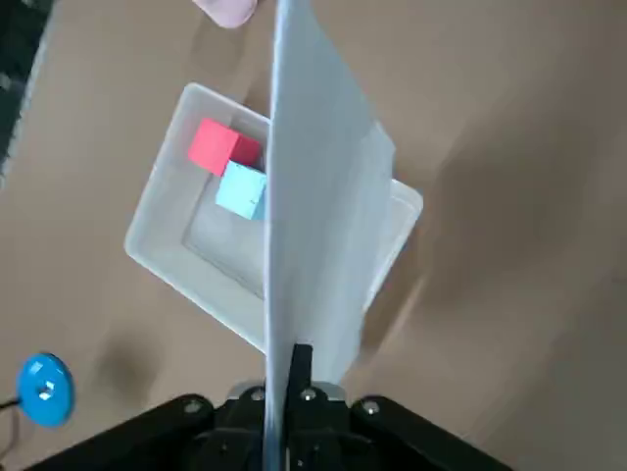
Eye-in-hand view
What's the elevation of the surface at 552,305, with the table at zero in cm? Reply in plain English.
It's 0.0 centimetres up.

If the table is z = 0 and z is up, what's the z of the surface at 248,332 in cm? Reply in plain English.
It's 8.9 centimetres up.

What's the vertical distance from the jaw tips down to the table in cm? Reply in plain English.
The drop is 34.6 centimetres.

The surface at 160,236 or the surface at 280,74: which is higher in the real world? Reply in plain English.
It's the surface at 280,74.

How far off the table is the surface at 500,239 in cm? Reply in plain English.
Its height is 0.0 centimetres.

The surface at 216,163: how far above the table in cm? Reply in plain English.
Its height is 6.2 centimetres.

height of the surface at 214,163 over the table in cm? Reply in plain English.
Its height is 6.3 centimetres.

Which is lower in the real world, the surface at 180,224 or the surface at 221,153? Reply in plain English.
The surface at 180,224 is lower.

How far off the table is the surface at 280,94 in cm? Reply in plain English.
Its height is 39.5 centimetres.

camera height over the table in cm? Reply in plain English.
The camera is at 48.7 centimetres.

